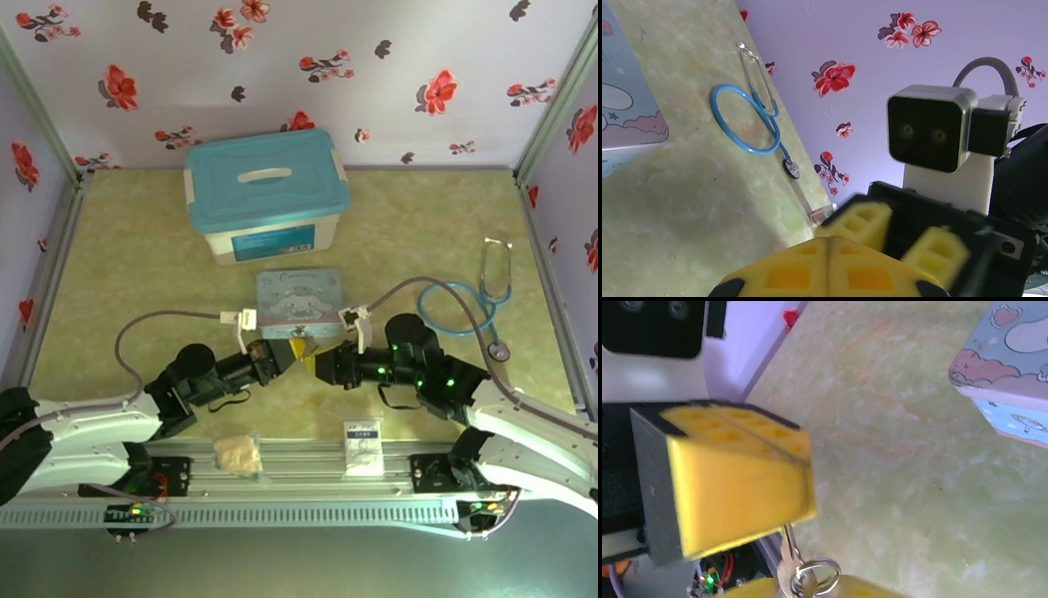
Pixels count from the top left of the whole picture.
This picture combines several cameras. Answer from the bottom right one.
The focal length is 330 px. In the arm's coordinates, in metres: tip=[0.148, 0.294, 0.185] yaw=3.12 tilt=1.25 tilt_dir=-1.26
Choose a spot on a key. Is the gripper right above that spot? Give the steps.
Key: at (793, 552)
Spot straight below the gripper: (805, 592)
Offset right in the image ~ -0.001 m
Offset up in the image ~ 0.011 m
Image right, in the arm's axes = (cos(yaw), sin(yaw)) = (cos(3.12), sin(3.12)) = (-1.000, 0.022)
Image up, in the arm's axes = (-sin(yaw), cos(yaw)) = (-0.022, -1.000)
Move = offset right * image right + offset up * image up = -0.001 * (-1.000, 0.022) + 0.011 * (-0.022, -1.000) = (0.001, -0.011) m
Goal = tip + move = (0.148, 0.294) + (0.001, -0.011) = (0.149, 0.283) m
Distance to move = sqrt(0.001**2 + (-0.011)**2) = 0.011 m
Lined up (within 0.02 m)? 0.011 < 0.02, so yes
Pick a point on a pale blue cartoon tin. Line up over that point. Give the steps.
Pale blue cartoon tin: at (1023, 363)
Spot straight below the gripper: (805, 592)
Offset right in the image ~ 0.080 m
Offset up in the image ~ 0.125 m
Image right, in the arm's axes = (cos(yaw), sin(yaw)) = (cos(3.12), sin(3.12)) = (-1.000, 0.022)
Image up, in the arm's axes = (-sin(yaw), cos(yaw)) = (-0.022, -1.000)
Move = offset right * image right + offset up * image up = 0.080 * (-1.000, 0.022) + 0.125 * (-0.022, -1.000) = (-0.083, -0.123) m
Goal = tip + move = (0.148, 0.294) + (-0.083, -0.123) = (0.065, 0.171) m
Distance to move = sqrt((-0.083)**2 + (-0.123)**2) = 0.148 m
Lined up to begin with (within 0.02 m)? 0.148 >= 0.02, so no
